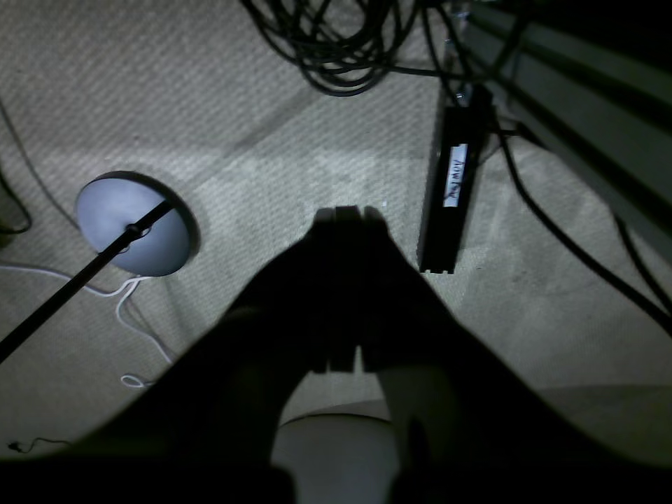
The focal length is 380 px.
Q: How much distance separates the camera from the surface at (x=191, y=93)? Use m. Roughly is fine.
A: 0.68 m.
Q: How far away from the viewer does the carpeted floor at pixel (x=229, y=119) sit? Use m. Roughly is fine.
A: 0.70 m.
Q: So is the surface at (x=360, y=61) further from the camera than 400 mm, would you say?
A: Yes.
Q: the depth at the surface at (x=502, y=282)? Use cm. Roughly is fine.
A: 83 cm.
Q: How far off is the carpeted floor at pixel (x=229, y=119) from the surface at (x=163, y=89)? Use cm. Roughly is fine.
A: 12 cm.
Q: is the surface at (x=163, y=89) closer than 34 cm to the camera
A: No.
